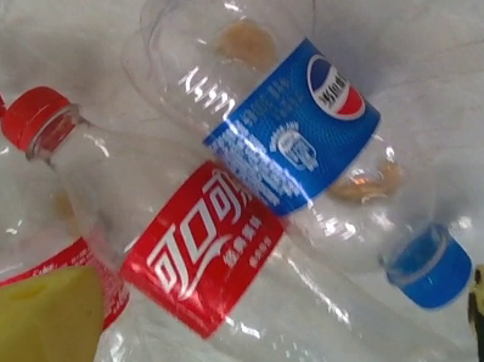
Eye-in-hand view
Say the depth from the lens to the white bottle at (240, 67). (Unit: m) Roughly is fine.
Close to 0.17 m.
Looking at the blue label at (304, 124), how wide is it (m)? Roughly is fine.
About 0.05 m across.
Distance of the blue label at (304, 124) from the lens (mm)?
Its depth is about 161 mm.
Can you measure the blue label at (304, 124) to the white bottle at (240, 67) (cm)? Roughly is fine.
3 cm or so.
